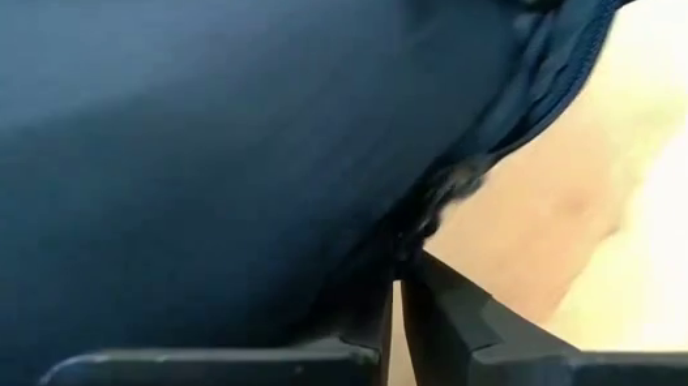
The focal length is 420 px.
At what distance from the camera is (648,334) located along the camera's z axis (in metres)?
0.163

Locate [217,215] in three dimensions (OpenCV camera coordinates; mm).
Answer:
(-23, 4, 79)

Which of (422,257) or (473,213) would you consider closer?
(422,257)

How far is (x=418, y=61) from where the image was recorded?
0.284 feet

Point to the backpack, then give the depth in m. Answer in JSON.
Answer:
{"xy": [169, 144], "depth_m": 0.081}

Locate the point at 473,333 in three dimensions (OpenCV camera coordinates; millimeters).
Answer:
(19, 21, 62)

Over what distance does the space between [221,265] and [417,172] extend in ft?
0.136

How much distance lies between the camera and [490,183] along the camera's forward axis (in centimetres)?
16.1

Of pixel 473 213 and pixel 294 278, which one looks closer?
pixel 294 278

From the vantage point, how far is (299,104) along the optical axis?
82 millimetres

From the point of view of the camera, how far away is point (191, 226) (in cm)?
7.9

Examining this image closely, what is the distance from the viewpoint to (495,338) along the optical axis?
60 millimetres

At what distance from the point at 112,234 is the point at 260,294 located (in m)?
0.029

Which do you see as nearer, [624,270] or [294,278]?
[294,278]

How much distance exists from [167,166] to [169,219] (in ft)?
0.033

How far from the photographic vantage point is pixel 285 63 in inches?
3.30

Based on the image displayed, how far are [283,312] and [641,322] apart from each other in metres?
0.157

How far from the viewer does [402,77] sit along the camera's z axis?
3.36 inches
